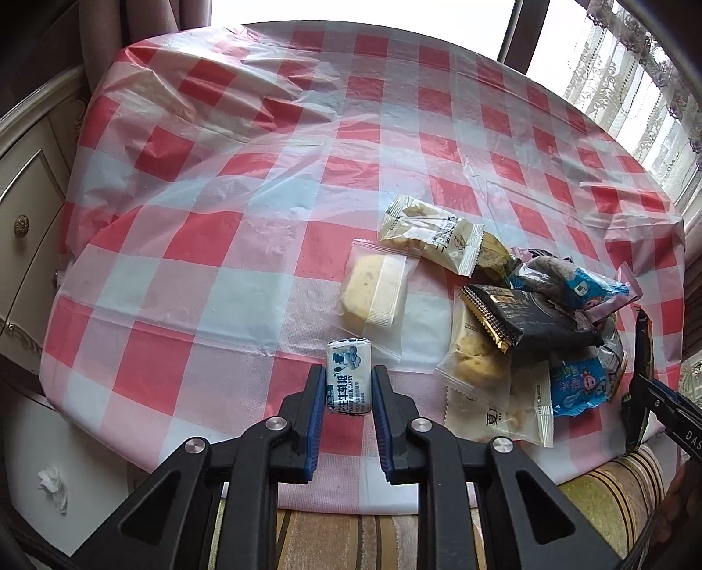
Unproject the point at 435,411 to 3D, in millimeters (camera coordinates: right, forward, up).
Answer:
(53, 147, -65)

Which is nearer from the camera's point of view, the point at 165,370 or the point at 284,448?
the point at 284,448

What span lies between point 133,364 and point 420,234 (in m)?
0.228

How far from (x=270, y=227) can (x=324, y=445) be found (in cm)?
16.2

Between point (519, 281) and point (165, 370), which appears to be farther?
point (519, 281)

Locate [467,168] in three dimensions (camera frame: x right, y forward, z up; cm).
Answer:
(15.8, 29.5, 17.5)

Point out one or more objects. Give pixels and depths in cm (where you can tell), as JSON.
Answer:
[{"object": "white milk candy", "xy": [349, 377], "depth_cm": 11.3}, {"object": "clear cake pouch", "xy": [375, 296]}]

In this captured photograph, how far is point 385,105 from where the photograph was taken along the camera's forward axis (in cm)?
32.4

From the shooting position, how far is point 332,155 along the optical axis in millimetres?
267

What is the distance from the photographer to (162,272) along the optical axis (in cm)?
17.3

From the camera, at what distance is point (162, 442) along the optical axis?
0.382 ft

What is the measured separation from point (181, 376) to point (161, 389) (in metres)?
0.017

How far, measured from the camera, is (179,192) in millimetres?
216

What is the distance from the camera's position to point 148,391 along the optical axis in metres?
0.131

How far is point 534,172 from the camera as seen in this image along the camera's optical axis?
0.314 meters

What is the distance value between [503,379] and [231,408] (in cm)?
15.9

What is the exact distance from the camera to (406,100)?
0.324 meters

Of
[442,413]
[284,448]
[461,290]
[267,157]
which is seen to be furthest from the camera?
[267,157]
